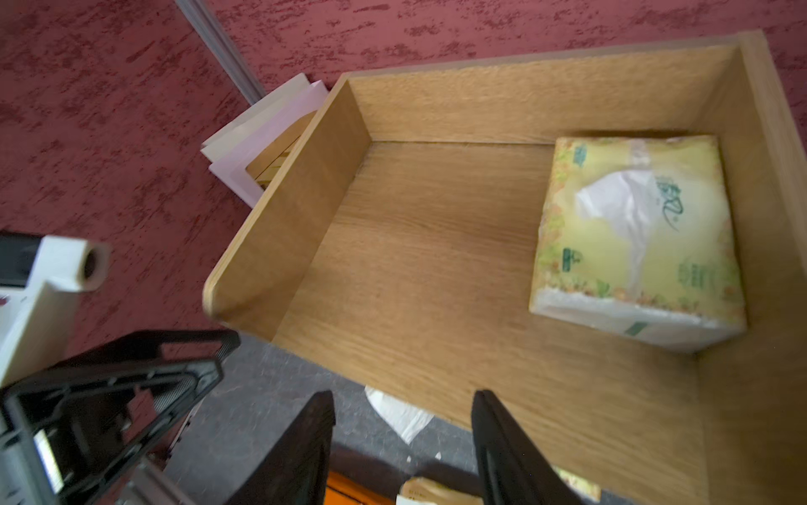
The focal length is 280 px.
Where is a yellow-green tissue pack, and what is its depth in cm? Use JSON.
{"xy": [637, 270], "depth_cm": 15.8}
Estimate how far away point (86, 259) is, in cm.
18.9
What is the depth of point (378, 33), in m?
0.472
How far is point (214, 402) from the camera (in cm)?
61.2
